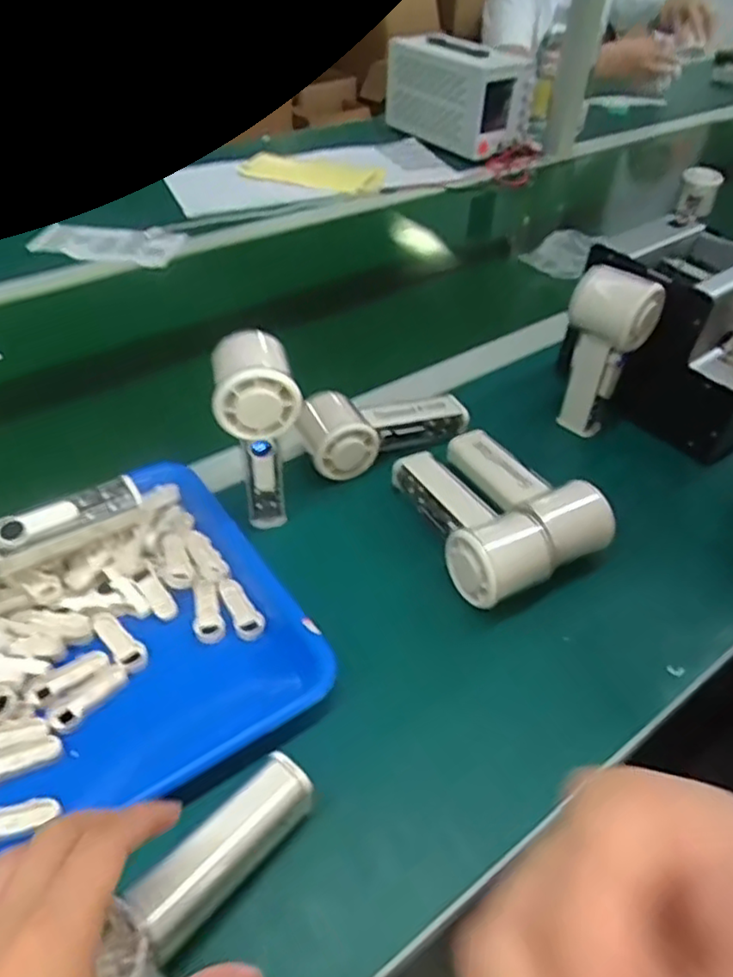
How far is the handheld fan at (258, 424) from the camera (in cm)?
49.9
